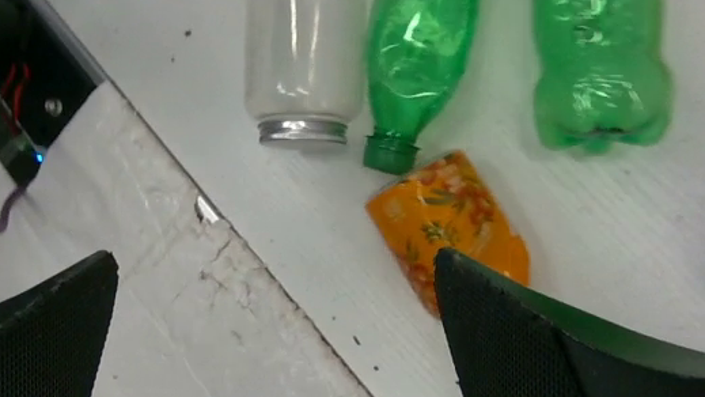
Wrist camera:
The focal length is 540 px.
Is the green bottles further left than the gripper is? No
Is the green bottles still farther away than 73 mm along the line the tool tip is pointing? Yes
